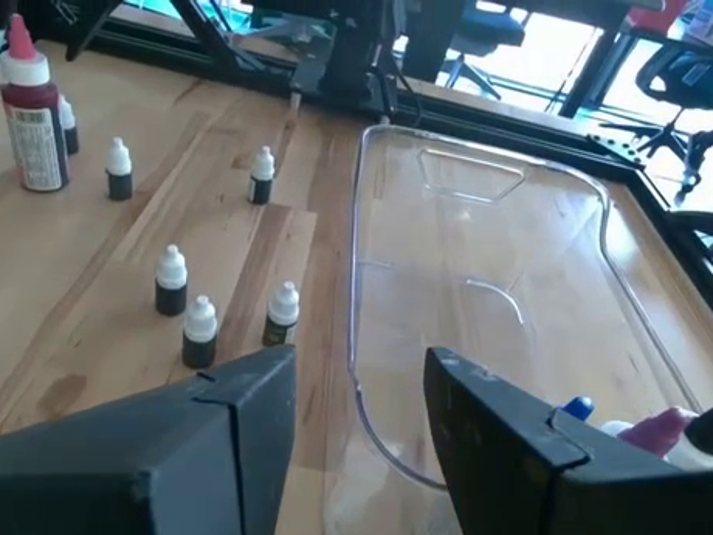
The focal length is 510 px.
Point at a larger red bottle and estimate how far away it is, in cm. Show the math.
Location: (28, 92)
Edge pixels: (6, 109), (57, 98)
Size in pixels = √((57 − 6)² + (109 − 98)²) = 52 px
Physical size ≈ 3.3 cm
Distance = focal length × physical size ÷ size in pixels = 510 × 3.3 ÷ 52 = 32.4 cm
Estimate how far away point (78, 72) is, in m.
0.539
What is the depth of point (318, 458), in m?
0.266
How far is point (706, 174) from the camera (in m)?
2.967
